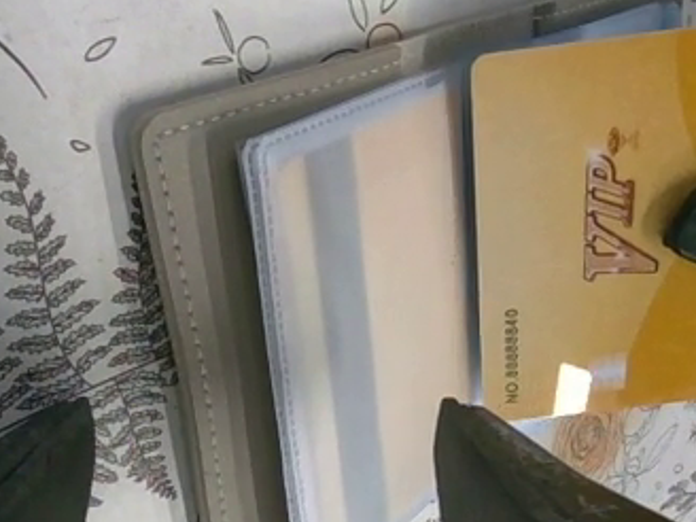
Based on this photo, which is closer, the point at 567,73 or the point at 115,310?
the point at 115,310

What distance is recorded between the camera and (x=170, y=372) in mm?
160

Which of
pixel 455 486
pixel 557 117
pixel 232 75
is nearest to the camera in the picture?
pixel 455 486

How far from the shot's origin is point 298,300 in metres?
0.16

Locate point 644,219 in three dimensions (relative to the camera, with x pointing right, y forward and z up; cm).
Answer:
(5.9, 18.9, 0.8)

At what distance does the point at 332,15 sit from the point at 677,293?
0.308 ft

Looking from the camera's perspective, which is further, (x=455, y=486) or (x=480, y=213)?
(x=480, y=213)

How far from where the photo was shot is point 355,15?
0.17 meters

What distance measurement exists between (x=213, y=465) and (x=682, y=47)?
115 mm

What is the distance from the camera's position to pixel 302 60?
16.5 cm

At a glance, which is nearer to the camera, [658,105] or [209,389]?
[209,389]

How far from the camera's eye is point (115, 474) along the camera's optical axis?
0.16 m

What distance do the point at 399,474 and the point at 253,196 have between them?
7.6cm

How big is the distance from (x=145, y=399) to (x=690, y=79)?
0.384ft

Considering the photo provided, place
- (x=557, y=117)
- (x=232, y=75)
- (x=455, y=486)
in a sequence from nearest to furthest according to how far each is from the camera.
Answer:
1. (x=455, y=486)
2. (x=232, y=75)
3. (x=557, y=117)

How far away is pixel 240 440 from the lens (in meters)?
0.17

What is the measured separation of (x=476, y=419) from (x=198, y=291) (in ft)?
0.17

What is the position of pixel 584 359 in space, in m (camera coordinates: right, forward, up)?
(0.051, 0.203, -0.022)

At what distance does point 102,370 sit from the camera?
150mm

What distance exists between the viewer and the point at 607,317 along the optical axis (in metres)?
0.20

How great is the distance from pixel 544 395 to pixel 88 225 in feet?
0.37

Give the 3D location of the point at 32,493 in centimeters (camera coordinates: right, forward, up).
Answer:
(-3.8, 10.6, -2.8)

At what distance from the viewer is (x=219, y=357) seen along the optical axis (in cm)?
15.8
